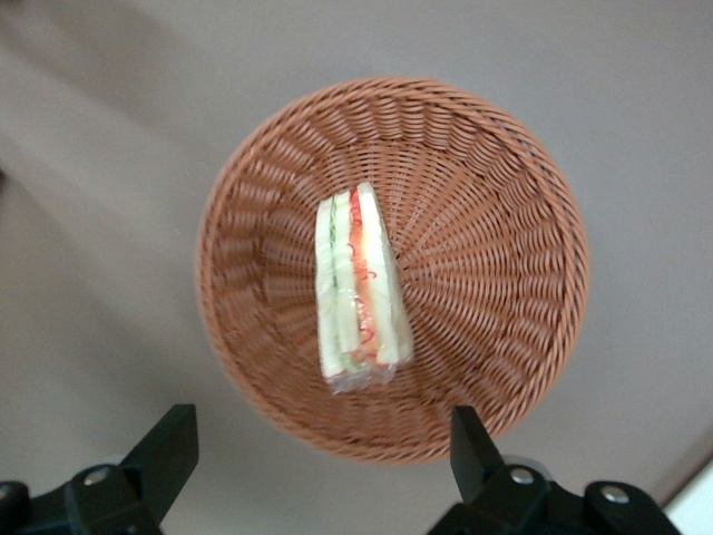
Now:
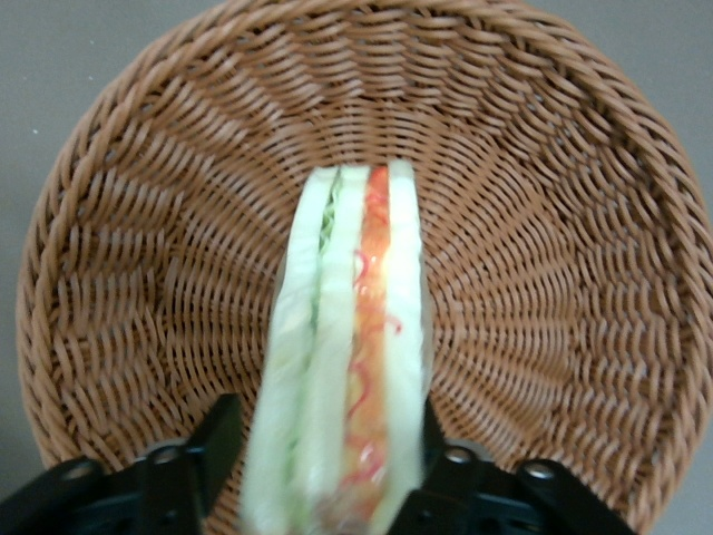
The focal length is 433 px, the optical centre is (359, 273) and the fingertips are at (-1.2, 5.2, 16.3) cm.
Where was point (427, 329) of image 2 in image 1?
[391, 272]
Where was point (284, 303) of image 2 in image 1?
[319, 280]
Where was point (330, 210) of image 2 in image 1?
[332, 225]
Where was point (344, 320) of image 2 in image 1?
[348, 280]
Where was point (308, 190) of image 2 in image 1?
[319, 216]
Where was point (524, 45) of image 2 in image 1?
[432, 103]
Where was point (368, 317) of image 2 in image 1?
[359, 275]
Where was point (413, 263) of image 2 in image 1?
[378, 241]
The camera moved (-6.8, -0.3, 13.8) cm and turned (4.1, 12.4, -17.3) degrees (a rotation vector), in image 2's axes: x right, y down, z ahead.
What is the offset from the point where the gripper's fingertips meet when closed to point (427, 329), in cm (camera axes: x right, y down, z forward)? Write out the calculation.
In image 1: (391, 272)
Lens distortion: small
Corrected for the turn = (391, 272) rotated by (-4.1, -12.4, 17.3) degrees = (292, 298)
Parallax in x = 292 - 427 = -135 px
Pixels from centre = 292 - 359 = -67 px
Depth = (focal length · move right - pixels from centre · move ahead) / parallax = (433 · (-6.8) - (-67) · 13.8) / (-135) = (-2944.4 - (-924.6)) / (-135) = -2019.8 / (-135) = 15.0 cm
Right of the camera = (x - centre x) · depth / focal length = (427 - 359) · 15.0 / 433 = 2.4 cm
Down from the camera = (y - centre y) · depth / focal length = (329 - 273) · 15.0 / 433 = 1.9 cm
From the fingertips = (right, down, depth) - fingertips = (2.4, 1.9, 15.0) - (-1.2, 5.2, 16.3) = (3.6, -3.3, -1.3) cm
Is that point where the fingertips would close? no
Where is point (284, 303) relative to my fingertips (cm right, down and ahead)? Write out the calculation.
In image 1: (319, 280)
Lens distortion: small
Corrected for the turn = (319, 280) rotated by (-4.1, -12.4, 17.3) degrees = (217, 284)
Parallax in x = 217 - 284 = -67 px
Pixels from centre = 217 - 359 = -142 px
Depth = (focal length · move right - pixels from centre · move ahead) / parallax = (433 · (-6.8) - (-142) · 13.8) / (-67) = (-2944.4 - (-1959.6)) / (-67) = -984.8 / (-67) = 14.7 cm
Right of the camera = (x - centre x) · depth / focal length = (284 - 359) · 14.7 / 433 = -2.5 cm
Down from the camera = (y - centre y) · depth / focal length = (303 - 273) · 14.7 / 433 = 1.0 cm
From the fingertips = (right, down, depth) - fingertips = (-2.5, 1.0, 14.7) - (-1.2, 5.2, 16.3) = (-1.3, -4.2, -1.6) cm
Is that point where the fingertips would close? no
